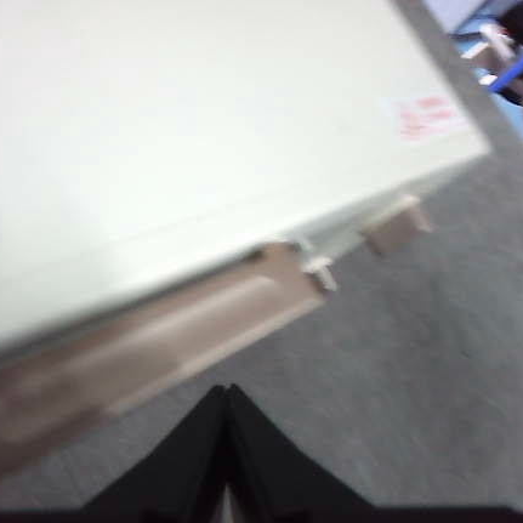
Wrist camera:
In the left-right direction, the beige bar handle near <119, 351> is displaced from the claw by 0.03 meters left.
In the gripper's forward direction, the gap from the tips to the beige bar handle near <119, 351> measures 0.03 meters.
